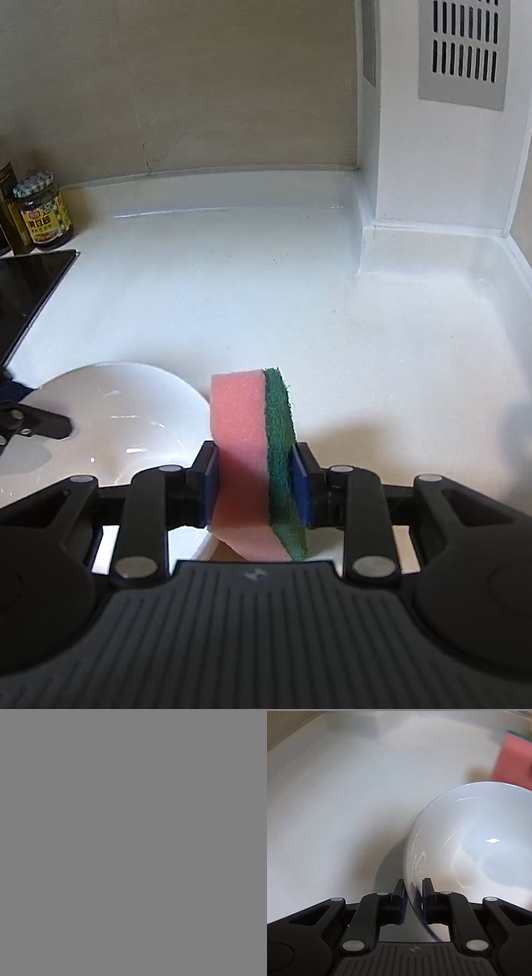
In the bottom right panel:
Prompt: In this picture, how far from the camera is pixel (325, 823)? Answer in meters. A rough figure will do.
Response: 0.27 meters

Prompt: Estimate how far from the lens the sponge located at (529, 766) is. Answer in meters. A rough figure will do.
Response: 0.15 meters

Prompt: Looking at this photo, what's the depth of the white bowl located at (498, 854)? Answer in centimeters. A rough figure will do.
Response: 19 centimeters

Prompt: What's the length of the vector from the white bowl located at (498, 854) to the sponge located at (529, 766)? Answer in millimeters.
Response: 88 millimeters

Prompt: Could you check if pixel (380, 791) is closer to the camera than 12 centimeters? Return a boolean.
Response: false

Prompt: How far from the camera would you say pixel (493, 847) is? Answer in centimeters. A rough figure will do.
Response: 19 centimeters

